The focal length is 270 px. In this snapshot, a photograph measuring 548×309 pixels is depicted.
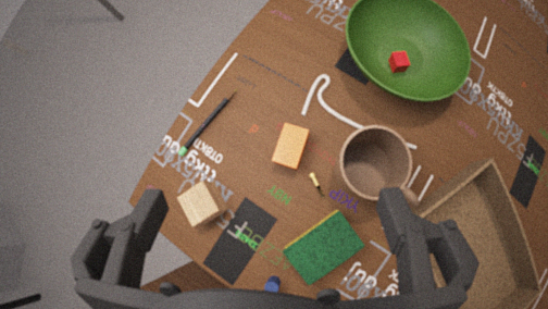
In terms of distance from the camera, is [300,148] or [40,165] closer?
[300,148]

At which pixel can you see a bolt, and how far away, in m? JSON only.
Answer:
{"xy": [316, 184], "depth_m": 0.344}

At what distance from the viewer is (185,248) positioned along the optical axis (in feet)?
1.20

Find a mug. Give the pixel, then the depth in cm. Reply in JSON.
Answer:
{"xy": [374, 163], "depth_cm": 34.0}

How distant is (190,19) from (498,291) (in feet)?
5.92

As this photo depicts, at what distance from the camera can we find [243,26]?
1377 millimetres

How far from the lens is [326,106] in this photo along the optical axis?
0.36 metres

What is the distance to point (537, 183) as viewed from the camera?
292 mm

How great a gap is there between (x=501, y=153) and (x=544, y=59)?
27.6cm

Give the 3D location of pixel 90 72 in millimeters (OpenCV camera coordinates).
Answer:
(-1312, -592, 1530)

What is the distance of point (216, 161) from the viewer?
14.88 inches

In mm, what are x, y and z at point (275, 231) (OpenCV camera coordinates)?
(1, 104, 351)

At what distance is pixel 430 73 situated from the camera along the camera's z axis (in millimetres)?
344

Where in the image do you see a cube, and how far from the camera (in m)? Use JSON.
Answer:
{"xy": [202, 202], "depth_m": 0.327}

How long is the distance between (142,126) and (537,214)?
1636mm

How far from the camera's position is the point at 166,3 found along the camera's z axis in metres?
1.51

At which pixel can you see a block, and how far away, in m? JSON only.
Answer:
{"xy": [290, 146], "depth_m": 0.334}

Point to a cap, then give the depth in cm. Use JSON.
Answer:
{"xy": [273, 283], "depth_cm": 31.5}

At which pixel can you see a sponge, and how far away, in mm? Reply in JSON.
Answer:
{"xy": [323, 247], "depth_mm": 308}

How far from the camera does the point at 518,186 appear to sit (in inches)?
11.79

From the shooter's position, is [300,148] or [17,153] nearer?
[300,148]

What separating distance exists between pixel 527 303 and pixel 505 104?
0.33 metres
